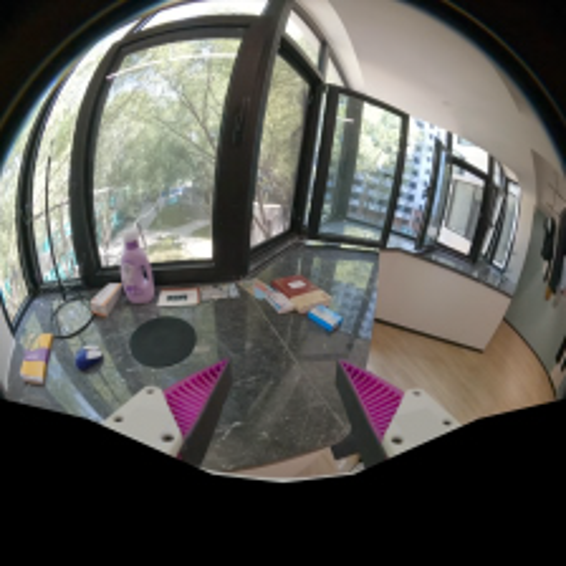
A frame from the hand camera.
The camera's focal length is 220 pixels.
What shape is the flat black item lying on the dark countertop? It is round.
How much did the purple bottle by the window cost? I can't tell the bottle's price from the photo.
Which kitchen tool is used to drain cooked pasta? A colander
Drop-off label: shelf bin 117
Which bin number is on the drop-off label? Bin 117
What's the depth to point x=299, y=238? 1478 millimeters
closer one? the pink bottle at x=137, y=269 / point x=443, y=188 the pink bottle at x=137, y=269
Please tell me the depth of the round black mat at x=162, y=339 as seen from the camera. 570 millimeters
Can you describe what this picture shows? A gripper with magenta-lined fingers reaches over a dark stone counter holding a bottle and other small items, beside large windows with trees outside.
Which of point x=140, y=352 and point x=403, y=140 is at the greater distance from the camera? point x=403, y=140
